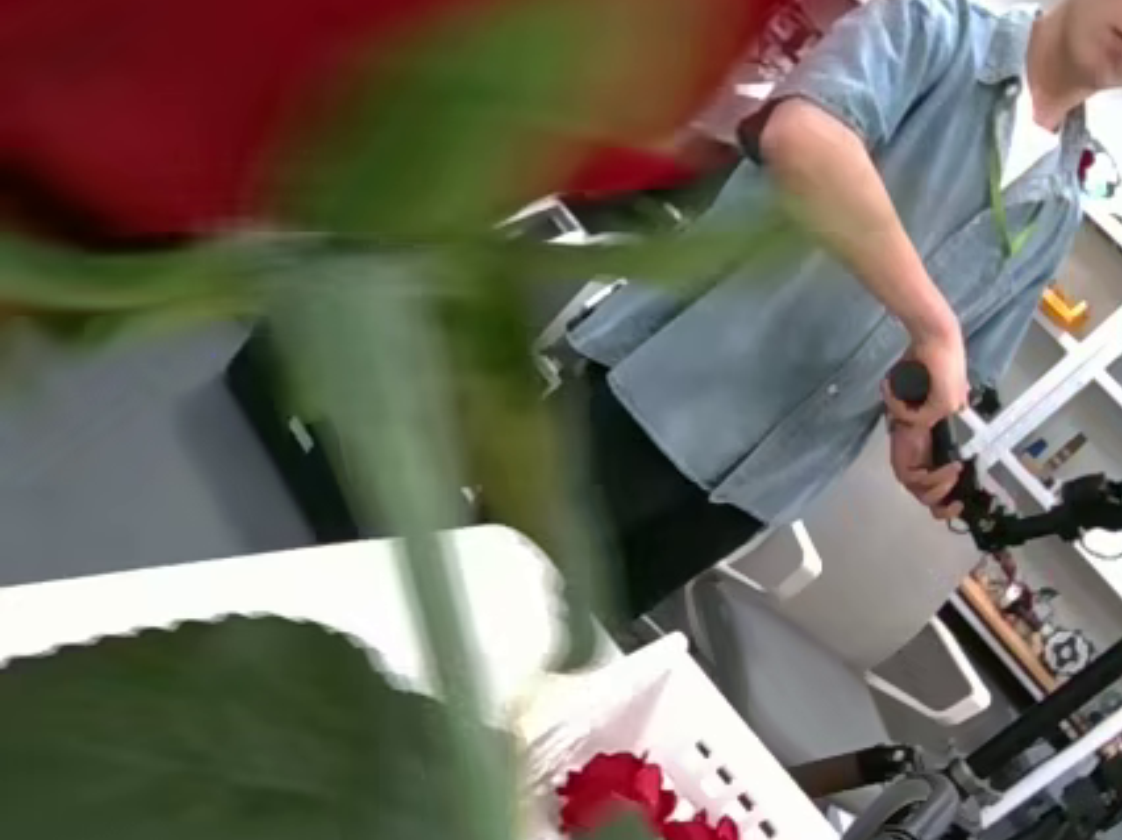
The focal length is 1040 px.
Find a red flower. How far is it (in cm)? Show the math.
Pixel: (617, 775)
Edge pixels: (559, 795), (667, 788)
Size in pixels = sqrt((667 - 559)**2 + (795 - 788)**2) = 108 px
Actual size ~ 7.4 cm
Distance from the camera = focal length * actual size / size in pixels = 1040 * 7.4 / 108 = 71.3 cm
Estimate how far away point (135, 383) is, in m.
2.039
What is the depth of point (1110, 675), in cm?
109.2
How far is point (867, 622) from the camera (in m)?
2.169
